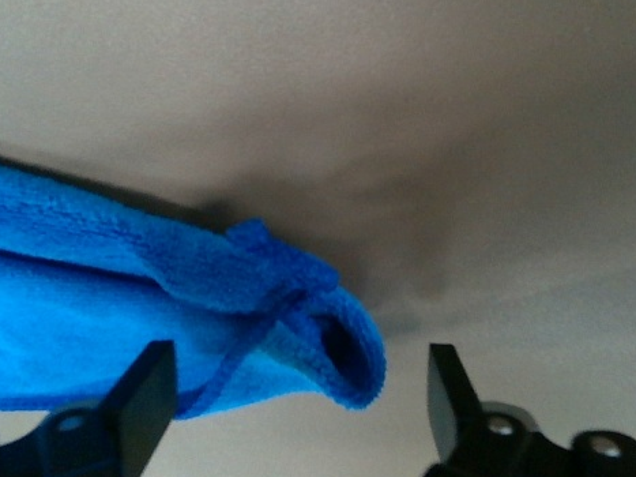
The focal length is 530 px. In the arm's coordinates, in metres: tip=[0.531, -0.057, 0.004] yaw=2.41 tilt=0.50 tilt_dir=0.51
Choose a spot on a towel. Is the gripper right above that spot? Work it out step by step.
Towel: pixel (40, 284)
Going straight down, the gripper lands at: (306, 363)
Error right in the picture ≈ -0.084 m
Error up in the picture ≈ 0.022 m
Picture right, in the arm's axes = (cos(yaw), sin(yaw)) = (cos(2.41), sin(2.41)) = (-0.744, 0.668)
Picture up, in the arm's axes = (-sin(yaw), cos(yaw)) = (-0.668, -0.744)
Move = error right * picture right + error up * picture up = -0.084 * (-0.744, 0.668) + 0.022 * (-0.668, -0.744) = (0.048, -0.072) m
Target = tip + move = (0.531, -0.057) + (0.048, -0.072) = (0.579, -0.129) m
Distance to move = sqrt(0.048^2 + (-0.072)^2) = 0.087 m
Lined up (within 0.02 m)? 0.087 >= 0.02, so no
